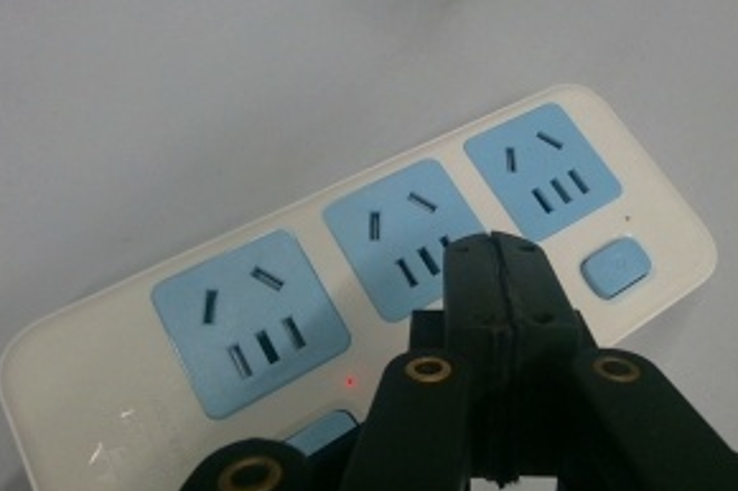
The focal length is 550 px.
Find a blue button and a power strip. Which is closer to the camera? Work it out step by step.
Blue button: pixel (614, 265), depth ≈ 14.4 cm
Power strip: pixel (240, 339), depth ≈ 12.2 cm
Depths: 12.2 < 14.4
Answer: power strip
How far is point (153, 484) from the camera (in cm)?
10.9
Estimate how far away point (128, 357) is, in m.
0.117
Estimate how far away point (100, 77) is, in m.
0.177
